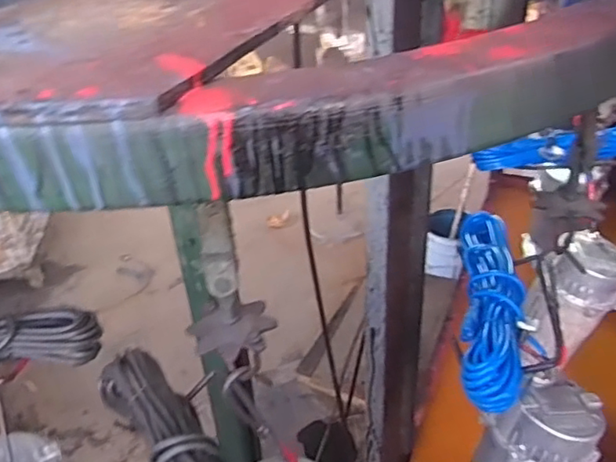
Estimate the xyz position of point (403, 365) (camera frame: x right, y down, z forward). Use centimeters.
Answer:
(24.2, 34.2, 145.1)

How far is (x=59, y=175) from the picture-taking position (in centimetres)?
36.7

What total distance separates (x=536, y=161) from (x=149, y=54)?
2.629ft

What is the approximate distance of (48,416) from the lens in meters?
2.440

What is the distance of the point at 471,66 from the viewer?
39.5cm

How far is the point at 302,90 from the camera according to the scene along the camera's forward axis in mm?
365

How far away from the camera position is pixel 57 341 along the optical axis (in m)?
0.702

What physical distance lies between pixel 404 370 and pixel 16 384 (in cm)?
175.7

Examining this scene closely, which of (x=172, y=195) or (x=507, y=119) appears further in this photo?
(x=507, y=119)

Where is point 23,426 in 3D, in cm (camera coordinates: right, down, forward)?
(-119.0, 81.9, 239.1)

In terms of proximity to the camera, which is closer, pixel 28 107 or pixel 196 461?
pixel 28 107

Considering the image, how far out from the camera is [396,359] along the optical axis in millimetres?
1421

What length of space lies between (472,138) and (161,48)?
9.19 inches

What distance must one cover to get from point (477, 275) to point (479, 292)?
0.058 m

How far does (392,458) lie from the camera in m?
1.549

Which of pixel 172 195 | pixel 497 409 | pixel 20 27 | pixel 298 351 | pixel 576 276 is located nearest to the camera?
pixel 172 195

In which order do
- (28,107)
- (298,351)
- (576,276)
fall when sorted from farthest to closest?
(298,351)
(576,276)
(28,107)

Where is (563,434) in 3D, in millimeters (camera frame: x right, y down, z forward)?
(343, 273, 766)

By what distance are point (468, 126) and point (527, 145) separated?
657 mm

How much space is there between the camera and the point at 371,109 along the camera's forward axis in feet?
1.225

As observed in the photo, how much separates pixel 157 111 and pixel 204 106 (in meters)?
0.029

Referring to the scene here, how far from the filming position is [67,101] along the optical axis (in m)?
0.344

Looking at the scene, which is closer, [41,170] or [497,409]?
[41,170]
